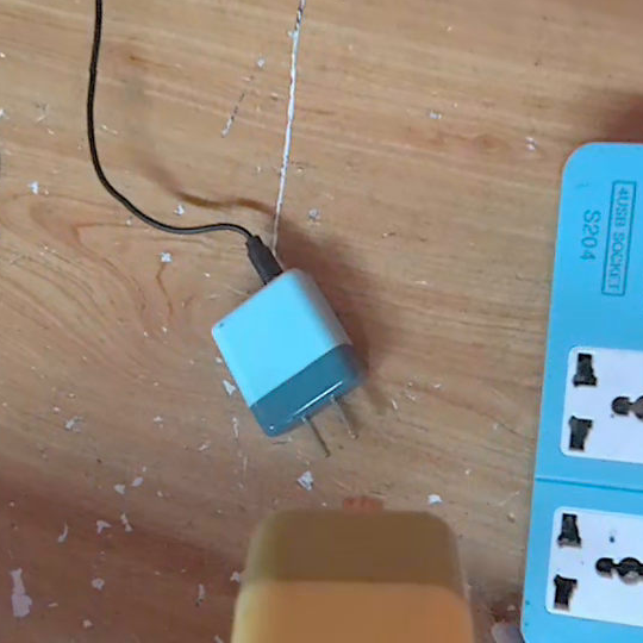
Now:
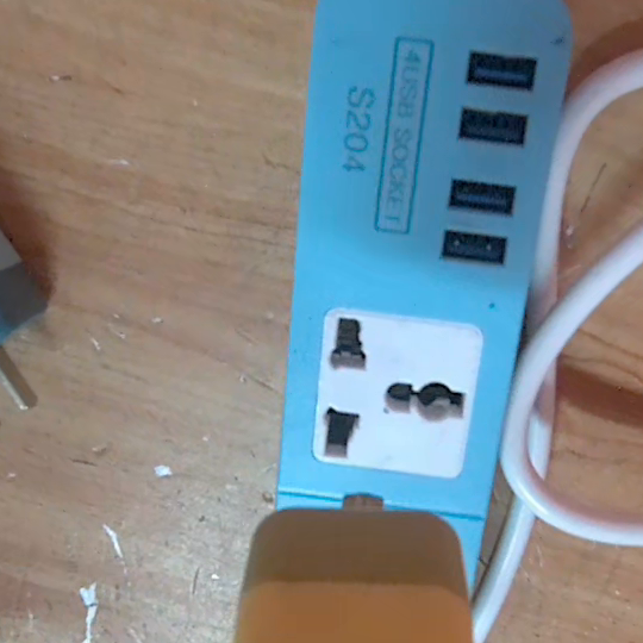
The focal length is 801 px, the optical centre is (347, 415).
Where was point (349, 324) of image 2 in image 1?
[585, 357]
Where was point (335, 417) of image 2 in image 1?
[576, 422]
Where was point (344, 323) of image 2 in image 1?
[582, 356]
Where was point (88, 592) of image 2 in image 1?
hidden
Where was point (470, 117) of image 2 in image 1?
out of view
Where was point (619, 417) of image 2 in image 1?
out of view
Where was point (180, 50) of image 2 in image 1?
[464, 214]
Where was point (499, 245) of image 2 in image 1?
out of view
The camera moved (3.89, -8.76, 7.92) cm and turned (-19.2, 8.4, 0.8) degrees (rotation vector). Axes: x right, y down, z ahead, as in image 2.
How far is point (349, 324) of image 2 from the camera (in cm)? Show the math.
In image 1: (585, 357)
Lens distortion: small
With the camera's turn undone = (585, 357) rotated by (19.2, -8.4, -0.8) degrees = (472, 73)
Parallax in y = 73 - 324 = -251 px
Pixels from centre = 73 - 415 = -342 px
Depth = (focal length · move down - pixels from centre · move ahead) / parallax = (801 · (-8.76) - (-342) · 7.92) / (-251) = (-7016.76 - (-2708.64)) / (-251) = -4308.12 / (-251) = 17.2 cm
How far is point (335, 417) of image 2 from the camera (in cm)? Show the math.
In image 1: (576, 422)
Lens distortion: small
With the camera's turn undone = (576, 422) rotated by (19.2, -8.4, -0.8) degrees = (459, 145)
Parallax in y = 145 - 417 = -272 px
Pixels from centre = 145 - 415 = -270 px
Depth = (focal length · move down - pixels from centre · move ahead) / parallax = (801 · (-8.76) - (-270) · 7.92) / (-272) = (-7016.76 - (-2138.4)) / (-272) = -4878.36 / (-272) = 17.9 cm
